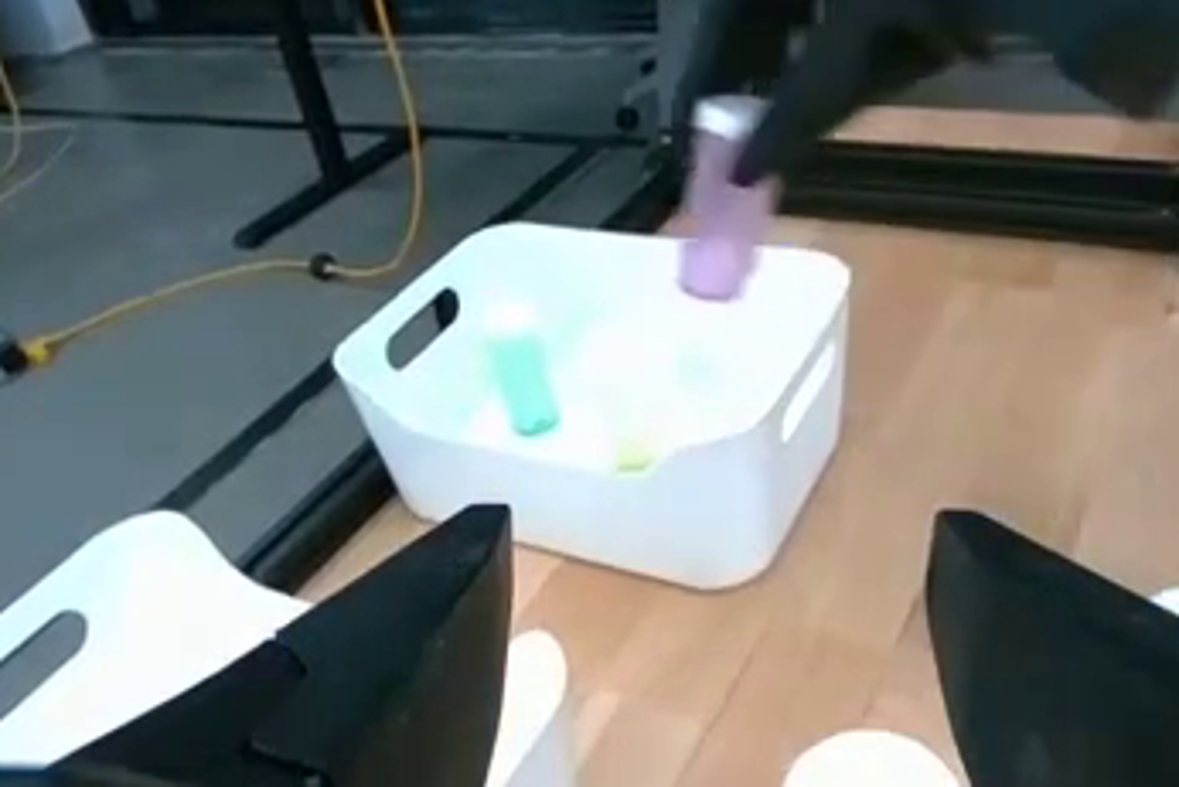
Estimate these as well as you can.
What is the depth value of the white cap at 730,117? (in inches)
13.4 inches.

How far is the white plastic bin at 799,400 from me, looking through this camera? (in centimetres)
43.5 centimetres.

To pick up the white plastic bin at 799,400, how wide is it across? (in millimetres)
212 millimetres.

